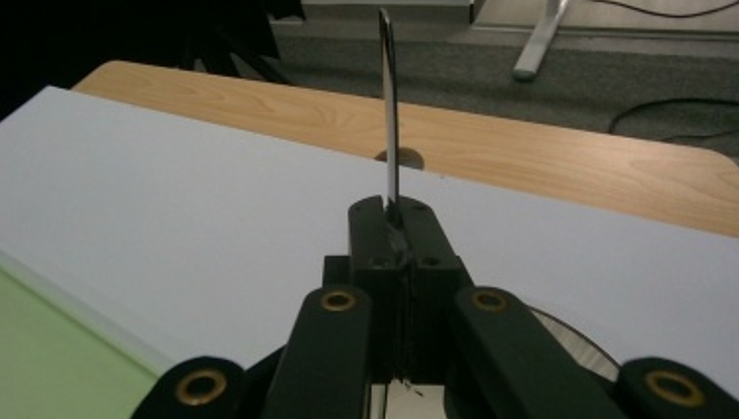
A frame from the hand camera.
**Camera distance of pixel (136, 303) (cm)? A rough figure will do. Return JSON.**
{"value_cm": 33}

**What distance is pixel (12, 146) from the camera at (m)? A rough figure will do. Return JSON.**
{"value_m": 0.51}

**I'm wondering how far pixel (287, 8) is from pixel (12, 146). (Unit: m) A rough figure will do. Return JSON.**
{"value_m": 1.62}

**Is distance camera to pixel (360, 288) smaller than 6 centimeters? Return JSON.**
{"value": false}

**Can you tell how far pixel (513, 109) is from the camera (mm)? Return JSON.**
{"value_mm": 1317}

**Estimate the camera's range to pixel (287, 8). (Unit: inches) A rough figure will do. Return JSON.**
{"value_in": 75}

